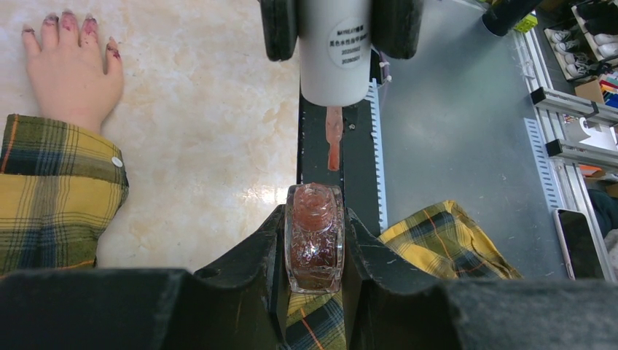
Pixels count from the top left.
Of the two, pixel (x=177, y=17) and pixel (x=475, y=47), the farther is pixel (x=475, y=47).
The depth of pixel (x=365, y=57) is 66 millimetres.
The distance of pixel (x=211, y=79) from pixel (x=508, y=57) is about 652 millimetres.
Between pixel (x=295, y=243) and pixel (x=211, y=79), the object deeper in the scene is pixel (x=211, y=79).
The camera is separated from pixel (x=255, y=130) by 431 millimetres.
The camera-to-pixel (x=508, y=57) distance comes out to 703 millimetres.
